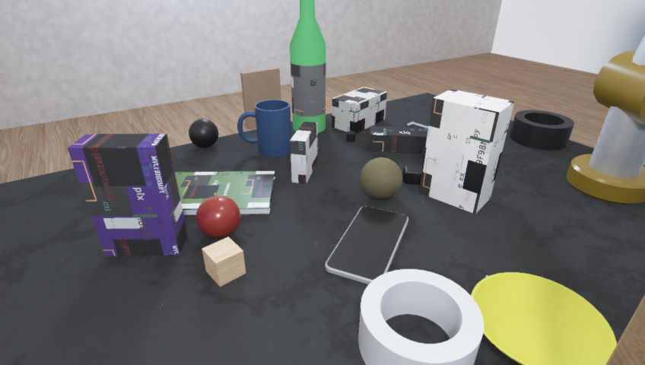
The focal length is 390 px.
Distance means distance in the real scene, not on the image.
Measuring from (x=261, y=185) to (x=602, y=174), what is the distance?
558mm

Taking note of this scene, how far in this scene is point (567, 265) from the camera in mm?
493

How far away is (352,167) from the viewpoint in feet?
2.39

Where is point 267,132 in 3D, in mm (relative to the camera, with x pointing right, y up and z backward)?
(-106, 95, -745)

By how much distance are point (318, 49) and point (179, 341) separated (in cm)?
60.2

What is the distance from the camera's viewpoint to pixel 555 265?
49.3 centimetres

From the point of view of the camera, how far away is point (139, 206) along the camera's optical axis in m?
0.47

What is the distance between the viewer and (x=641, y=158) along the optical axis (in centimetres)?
60.5

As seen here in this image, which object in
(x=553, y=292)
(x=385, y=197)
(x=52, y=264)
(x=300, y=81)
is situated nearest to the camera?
(x=553, y=292)

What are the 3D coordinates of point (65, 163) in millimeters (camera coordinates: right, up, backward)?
(-1549, 112, -2347)

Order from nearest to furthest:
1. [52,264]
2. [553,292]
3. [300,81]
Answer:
[553,292]
[52,264]
[300,81]

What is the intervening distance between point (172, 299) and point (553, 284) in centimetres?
42.6

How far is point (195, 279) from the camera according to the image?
0.47 m

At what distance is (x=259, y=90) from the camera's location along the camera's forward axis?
2.76 metres

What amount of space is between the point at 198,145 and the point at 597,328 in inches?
27.37

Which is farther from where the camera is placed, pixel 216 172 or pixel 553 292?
pixel 216 172

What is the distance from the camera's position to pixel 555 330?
0.40 metres

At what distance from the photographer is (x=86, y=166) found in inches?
17.44

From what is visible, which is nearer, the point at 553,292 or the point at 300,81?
the point at 553,292

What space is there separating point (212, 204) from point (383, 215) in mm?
245

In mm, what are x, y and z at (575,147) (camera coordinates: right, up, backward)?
(526, 72, -809)

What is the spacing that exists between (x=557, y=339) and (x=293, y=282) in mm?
283

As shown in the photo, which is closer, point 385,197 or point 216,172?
point 385,197
